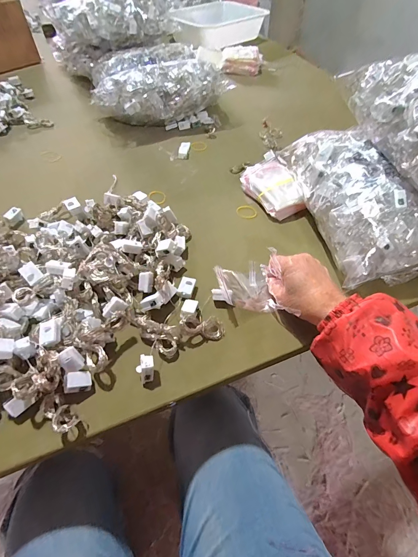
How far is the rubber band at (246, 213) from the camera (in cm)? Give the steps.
Opposite edges: (236, 212), (257, 212)
Physical size ≈ 3.6 cm
Size in pixels = 257 - 236 = 21 px
Focal length ≈ 310 px
Depth = focal length · physical size / size in pixels = 310 · 3.6 / 21 = 53.1 cm
